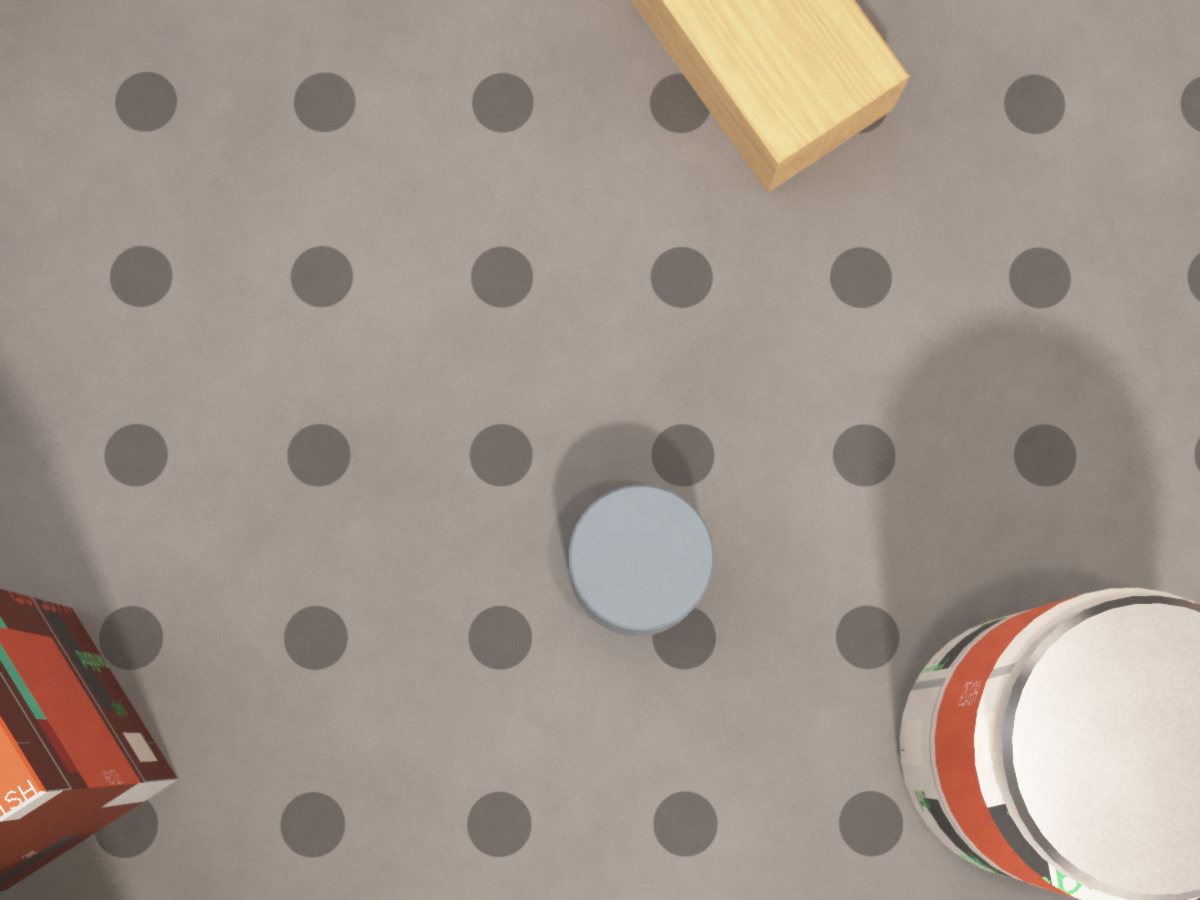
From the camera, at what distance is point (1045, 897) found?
62.9cm

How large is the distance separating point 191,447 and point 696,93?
189mm

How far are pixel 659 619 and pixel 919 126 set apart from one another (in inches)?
7.05

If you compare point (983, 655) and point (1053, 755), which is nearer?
point (1053, 755)

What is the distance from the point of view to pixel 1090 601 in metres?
0.52

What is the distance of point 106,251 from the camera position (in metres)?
0.65

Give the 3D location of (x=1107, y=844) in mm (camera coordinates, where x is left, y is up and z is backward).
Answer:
(-117, -91, -491)

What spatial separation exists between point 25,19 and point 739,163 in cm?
22.5

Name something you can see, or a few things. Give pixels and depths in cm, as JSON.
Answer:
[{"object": "cylinder", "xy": [640, 560], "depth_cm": 60.4}]

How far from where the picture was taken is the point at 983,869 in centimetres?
63.0

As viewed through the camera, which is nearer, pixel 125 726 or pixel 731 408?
pixel 125 726

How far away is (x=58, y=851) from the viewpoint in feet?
2.01

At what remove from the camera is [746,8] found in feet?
2.06

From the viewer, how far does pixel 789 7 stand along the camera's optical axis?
2.062 ft

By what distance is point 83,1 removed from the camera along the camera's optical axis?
662 mm

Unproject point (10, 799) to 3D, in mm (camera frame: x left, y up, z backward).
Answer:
(130, -77, -470)

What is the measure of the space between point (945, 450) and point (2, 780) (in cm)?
30.4
